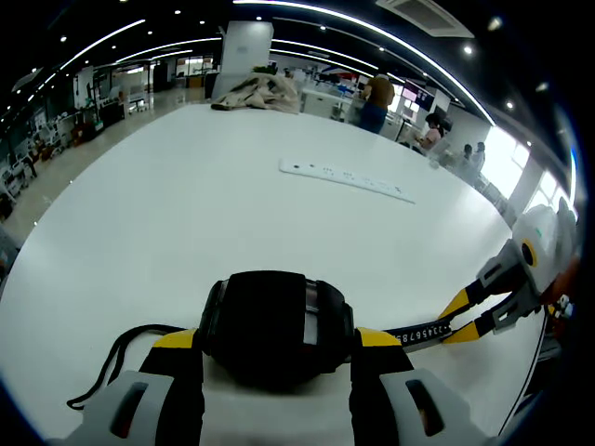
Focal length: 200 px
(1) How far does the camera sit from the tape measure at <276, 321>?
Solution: 7.0 centimeters.
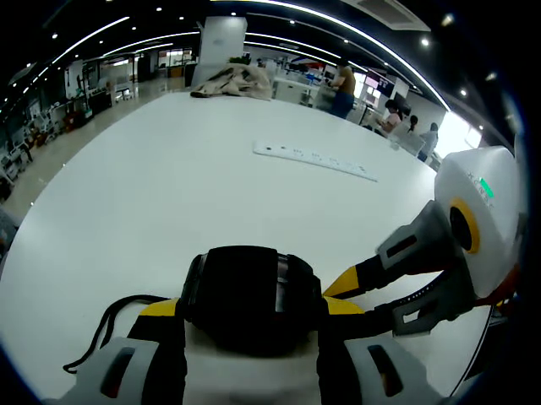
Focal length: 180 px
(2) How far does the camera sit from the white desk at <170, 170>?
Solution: 24.9 centimeters.
